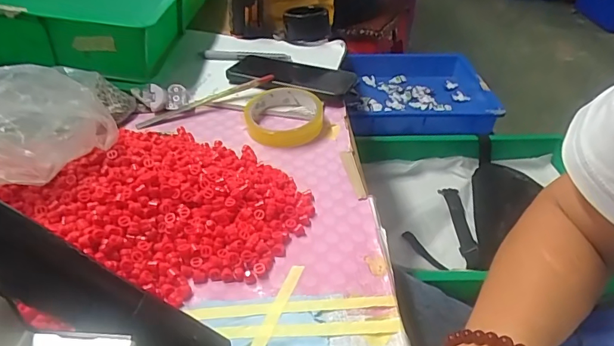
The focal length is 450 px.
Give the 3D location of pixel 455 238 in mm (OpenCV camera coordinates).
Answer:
(269, 120, 813)

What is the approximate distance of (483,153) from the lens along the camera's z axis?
0.954 m

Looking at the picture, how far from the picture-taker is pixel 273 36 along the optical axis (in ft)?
2.562

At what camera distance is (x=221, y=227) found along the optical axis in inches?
14.99

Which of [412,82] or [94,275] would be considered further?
[412,82]

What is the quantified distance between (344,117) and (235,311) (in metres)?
0.291

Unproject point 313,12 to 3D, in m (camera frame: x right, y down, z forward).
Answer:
(0.012, -0.275, 0.769)

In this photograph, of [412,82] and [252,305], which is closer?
[252,305]

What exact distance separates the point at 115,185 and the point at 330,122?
0.257 meters

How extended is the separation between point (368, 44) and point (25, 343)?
4.899 ft

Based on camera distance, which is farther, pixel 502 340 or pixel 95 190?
pixel 95 190

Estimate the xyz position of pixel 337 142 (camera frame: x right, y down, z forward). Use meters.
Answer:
(0.034, -0.034, 0.511)

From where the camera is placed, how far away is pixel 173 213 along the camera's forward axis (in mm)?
389

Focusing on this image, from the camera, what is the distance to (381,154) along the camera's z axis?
93.8 cm

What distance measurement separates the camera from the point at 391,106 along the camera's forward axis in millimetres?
1313

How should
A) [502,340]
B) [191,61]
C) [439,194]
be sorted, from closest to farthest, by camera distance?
[502,340] → [191,61] → [439,194]

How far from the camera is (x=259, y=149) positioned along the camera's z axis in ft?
1.677

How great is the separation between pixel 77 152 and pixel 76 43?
0.246 meters

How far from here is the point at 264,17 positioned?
2.675 ft

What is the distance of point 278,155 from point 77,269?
0.275m

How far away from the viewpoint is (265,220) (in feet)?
1.302

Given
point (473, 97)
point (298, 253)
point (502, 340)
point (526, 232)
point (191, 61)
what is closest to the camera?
point (502, 340)

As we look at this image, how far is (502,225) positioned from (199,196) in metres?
0.585
